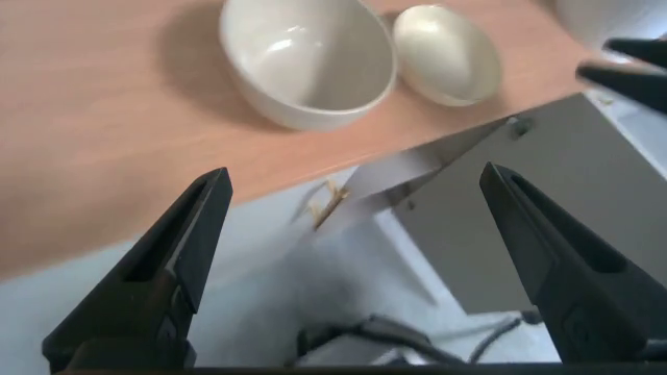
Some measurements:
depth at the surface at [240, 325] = 36.5 inches
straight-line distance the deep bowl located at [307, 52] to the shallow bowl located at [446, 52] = 7.1 inches
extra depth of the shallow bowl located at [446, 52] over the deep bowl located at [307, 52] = 3.0 inches
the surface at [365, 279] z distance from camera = 42.9 inches
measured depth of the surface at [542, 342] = 47.5 inches
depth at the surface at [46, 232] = 8.8 inches
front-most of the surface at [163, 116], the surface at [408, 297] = The surface at [163, 116]
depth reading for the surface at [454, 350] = 43.5 inches
